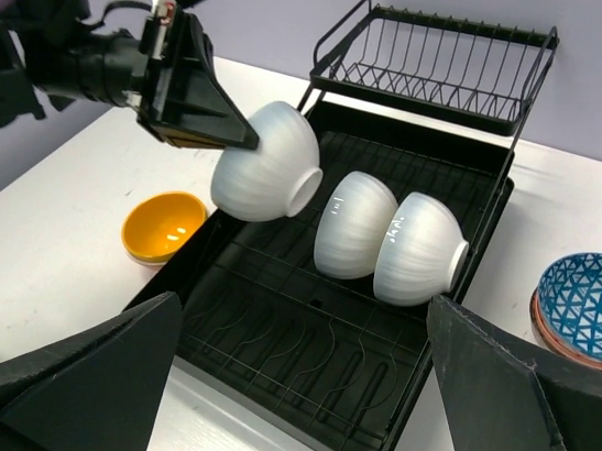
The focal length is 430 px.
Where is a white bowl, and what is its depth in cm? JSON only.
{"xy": [358, 213], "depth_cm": 42.2}
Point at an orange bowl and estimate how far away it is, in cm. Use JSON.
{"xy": [162, 223], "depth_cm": 59.9}
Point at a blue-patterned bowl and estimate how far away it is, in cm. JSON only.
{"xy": [598, 300], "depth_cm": 45.3}
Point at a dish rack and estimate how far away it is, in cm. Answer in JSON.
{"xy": [331, 362], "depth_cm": 46.8}
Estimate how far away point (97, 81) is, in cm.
35.1
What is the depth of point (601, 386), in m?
0.071
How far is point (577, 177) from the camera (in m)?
0.618
